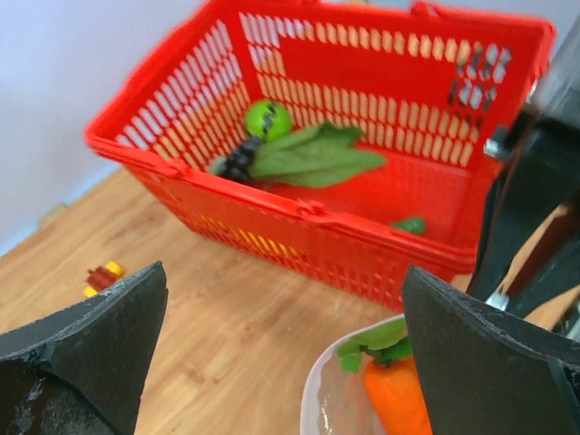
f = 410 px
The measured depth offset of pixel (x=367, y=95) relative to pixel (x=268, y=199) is twenty-three centimetres.
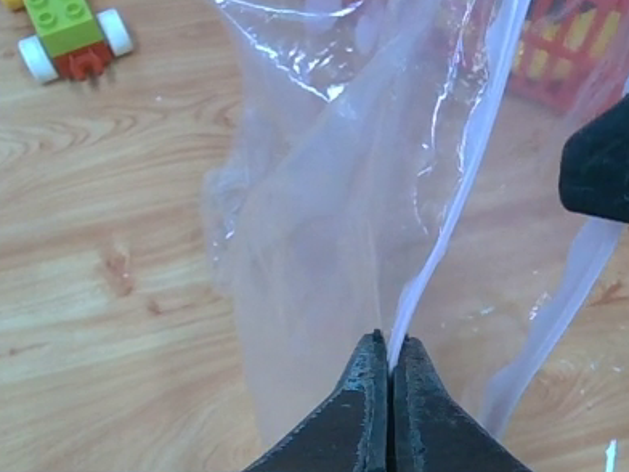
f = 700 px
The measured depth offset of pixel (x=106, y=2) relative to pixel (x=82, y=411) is twelve centimetres.
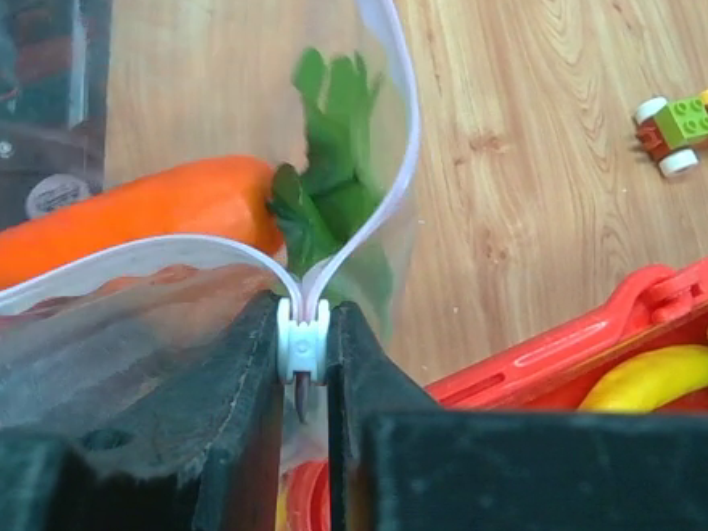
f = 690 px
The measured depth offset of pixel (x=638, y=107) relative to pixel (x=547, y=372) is thirty-seven centimetres.
